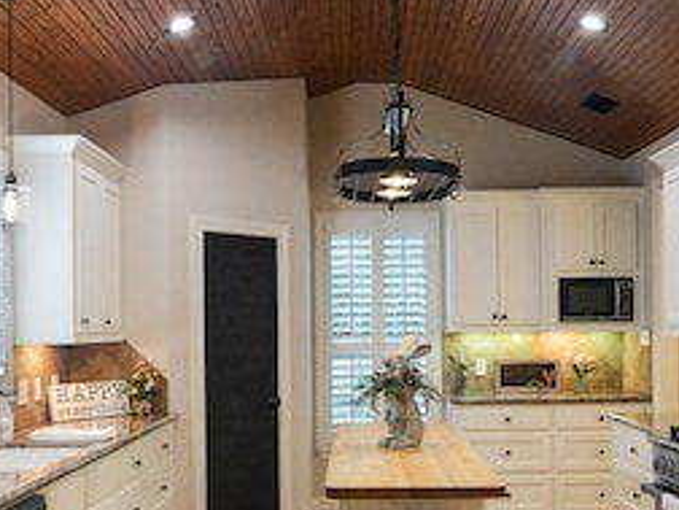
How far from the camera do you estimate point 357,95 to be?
6743 mm

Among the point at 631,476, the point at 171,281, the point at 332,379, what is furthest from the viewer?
the point at 332,379

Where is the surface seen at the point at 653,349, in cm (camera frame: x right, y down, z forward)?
(239, 73, 593)

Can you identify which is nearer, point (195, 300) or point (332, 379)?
point (195, 300)

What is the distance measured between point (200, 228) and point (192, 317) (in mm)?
608

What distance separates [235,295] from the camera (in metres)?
5.60

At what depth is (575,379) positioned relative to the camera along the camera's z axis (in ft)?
20.8

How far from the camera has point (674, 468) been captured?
11.7 ft

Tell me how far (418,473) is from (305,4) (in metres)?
2.96

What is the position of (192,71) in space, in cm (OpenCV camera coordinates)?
(-96, -119, 549)

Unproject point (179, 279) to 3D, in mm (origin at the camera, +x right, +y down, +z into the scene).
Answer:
(-1061, 178, 5390)

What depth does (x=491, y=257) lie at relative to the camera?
6.26 metres

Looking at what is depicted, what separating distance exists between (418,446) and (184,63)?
3.01 metres

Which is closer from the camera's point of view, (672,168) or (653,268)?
(672,168)

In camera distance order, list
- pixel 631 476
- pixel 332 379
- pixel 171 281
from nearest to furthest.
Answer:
pixel 631 476 < pixel 171 281 < pixel 332 379

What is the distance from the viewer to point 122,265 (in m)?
5.40

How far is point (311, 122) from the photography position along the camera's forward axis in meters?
6.73

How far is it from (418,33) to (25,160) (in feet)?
8.66

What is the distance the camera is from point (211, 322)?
544cm

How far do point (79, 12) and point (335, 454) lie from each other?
8.16 ft

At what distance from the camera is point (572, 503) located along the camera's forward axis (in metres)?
5.78

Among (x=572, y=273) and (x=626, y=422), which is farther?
(x=572, y=273)

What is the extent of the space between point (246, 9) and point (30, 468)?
2.75m
